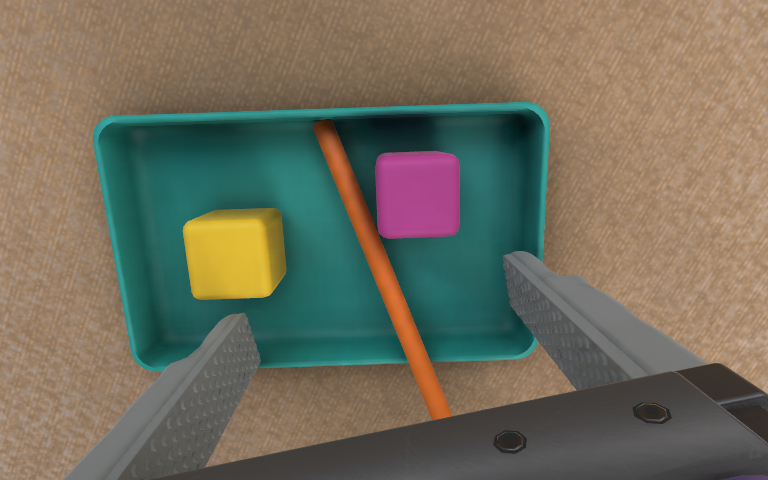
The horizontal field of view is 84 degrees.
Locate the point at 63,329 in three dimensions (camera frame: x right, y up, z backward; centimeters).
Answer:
(-16.0, -4.5, -21.3)

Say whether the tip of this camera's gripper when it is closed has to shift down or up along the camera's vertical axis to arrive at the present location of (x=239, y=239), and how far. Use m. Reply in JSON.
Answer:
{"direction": "up", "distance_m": 0.030}

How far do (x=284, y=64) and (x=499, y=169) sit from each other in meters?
0.11

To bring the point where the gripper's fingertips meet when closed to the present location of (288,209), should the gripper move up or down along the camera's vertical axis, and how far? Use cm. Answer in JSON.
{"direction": "up", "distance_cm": 4.4}

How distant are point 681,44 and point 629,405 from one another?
0.616 ft

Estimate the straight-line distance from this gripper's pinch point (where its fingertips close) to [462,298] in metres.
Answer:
0.05

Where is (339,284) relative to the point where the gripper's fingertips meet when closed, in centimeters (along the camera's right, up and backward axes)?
(-1.9, 0.8, -2.3)

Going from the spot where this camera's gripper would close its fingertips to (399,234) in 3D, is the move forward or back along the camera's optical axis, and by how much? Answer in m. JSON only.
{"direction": "back", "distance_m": 0.029}

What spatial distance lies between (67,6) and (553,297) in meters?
0.22

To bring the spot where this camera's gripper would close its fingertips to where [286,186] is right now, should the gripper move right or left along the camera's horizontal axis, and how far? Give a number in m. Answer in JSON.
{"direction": "left", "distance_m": 0.042}

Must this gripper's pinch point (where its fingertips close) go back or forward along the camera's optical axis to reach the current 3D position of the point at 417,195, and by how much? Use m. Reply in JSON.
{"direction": "back", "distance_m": 0.033}

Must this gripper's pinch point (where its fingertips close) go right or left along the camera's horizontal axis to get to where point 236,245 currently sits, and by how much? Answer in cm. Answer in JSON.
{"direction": "left", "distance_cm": 5.5}

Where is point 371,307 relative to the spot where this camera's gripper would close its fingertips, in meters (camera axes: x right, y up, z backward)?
(-0.004, -0.003, -0.026)

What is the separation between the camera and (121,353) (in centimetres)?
21.7

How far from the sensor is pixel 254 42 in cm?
18.4

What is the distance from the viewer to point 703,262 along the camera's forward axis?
20.8 centimetres

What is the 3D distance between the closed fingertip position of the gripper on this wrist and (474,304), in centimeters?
5.3

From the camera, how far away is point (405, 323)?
181 millimetres

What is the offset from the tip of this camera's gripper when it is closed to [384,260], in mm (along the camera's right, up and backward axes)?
(3, 21, 2)

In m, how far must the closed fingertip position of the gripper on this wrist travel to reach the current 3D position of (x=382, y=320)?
0.03
